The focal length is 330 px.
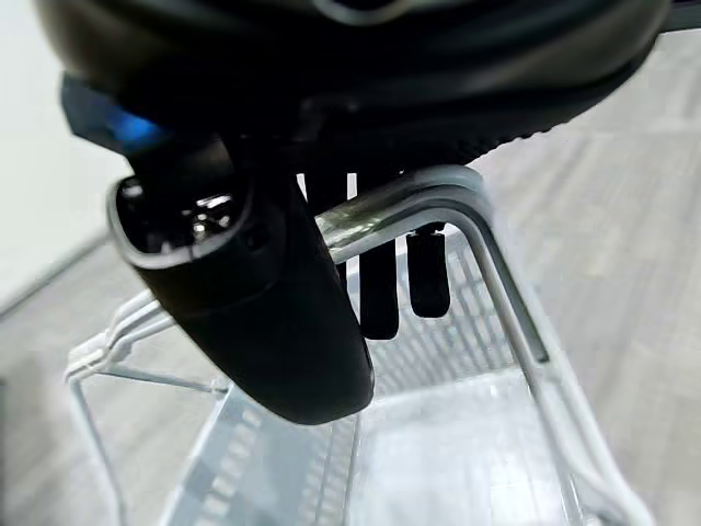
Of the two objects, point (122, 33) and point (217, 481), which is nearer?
point (122, 33)

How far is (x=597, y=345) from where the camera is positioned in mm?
580

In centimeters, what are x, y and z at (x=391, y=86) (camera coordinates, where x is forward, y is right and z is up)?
(5.0, 0.6, 2.8)

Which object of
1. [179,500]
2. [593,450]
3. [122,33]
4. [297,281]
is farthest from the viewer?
[179,500]

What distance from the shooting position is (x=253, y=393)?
82 mm

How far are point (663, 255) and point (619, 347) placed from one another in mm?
249

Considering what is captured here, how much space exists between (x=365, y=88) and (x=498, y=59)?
1.9cm

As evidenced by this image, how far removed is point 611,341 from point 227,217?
715mm

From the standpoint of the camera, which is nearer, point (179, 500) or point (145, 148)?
point (145, 148)

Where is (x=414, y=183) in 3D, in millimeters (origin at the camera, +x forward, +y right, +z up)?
(89, 17, 24)

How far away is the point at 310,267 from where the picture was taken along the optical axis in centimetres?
6.5

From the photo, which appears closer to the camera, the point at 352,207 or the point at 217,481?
the point at 352,207

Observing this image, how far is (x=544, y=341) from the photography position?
10.4 centimetres

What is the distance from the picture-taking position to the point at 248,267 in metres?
0.058

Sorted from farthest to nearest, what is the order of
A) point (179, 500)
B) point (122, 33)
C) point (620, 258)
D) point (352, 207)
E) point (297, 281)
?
point (620, 258) > point (179, 500) > point (352, 207) > point (297, 281) > point (122, 33)

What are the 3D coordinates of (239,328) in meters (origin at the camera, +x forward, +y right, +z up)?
(0.065, -0.022, -0.011)

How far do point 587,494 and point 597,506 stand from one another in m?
0.011

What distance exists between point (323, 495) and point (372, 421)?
9.7 cm

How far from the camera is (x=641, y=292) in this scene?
0.618 metres

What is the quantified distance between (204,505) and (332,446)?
6.16 inches

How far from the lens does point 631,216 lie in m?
0.752

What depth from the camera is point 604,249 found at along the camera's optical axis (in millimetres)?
718

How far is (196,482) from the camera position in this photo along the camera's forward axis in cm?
23.5
